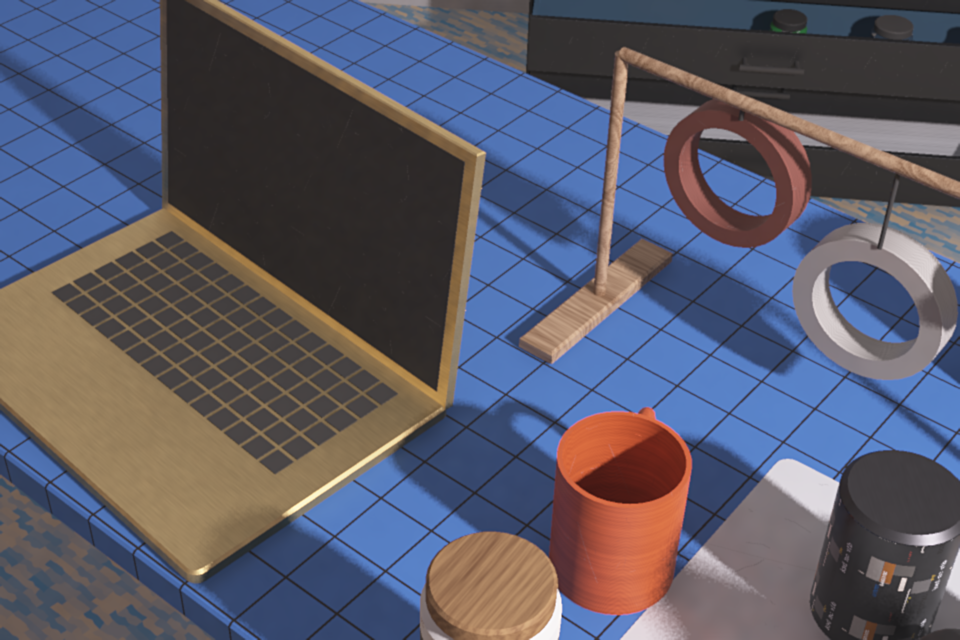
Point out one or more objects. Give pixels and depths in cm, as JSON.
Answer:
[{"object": "mug", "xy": [611, 536], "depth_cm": 85.6}, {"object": "laptop", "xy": [251, 299], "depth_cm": 110.5}]

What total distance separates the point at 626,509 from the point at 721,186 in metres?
0.486

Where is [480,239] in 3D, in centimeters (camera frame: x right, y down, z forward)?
(0.0, -6.5, 119.0)

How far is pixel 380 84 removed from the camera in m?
1.369

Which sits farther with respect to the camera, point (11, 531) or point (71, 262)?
point (11, 531)

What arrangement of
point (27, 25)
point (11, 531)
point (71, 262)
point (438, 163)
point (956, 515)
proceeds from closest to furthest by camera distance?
1. point (956, 515)
2. point (438, 163)
3. point (71, 262)
4. point (27, 25)
5. point (11, 531)

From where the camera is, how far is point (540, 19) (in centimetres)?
254.2

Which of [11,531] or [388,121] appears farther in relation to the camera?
[11,531]

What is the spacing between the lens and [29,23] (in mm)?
1441

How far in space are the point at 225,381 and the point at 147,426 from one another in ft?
0.216

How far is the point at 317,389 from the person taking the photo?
1033 millimetres

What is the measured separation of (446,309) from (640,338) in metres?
0.187

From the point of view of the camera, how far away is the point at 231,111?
42.38 inches

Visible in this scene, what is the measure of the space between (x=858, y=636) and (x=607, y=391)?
0.266 meters

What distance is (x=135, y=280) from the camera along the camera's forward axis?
1.120 metres

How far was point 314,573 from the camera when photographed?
922mm

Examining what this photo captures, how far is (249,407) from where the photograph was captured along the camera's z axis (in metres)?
1.016

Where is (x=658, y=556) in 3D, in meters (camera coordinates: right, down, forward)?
(0.106, 0.141, 0.877)
